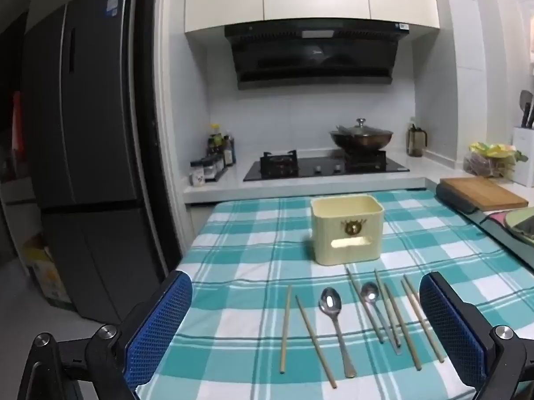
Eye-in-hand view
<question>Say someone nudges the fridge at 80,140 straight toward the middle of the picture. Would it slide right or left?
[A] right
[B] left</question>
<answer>A</answer>
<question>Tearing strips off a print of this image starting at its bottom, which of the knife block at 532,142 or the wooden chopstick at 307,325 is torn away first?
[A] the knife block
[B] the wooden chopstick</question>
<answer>B</answer>
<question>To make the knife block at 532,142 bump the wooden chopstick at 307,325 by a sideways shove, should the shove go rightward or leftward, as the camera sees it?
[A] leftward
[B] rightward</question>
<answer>A</answer>
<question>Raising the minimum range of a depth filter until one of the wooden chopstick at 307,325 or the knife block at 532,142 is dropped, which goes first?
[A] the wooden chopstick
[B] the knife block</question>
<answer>A</answer>
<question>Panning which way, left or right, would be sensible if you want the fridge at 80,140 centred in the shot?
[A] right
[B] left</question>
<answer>B</answer>
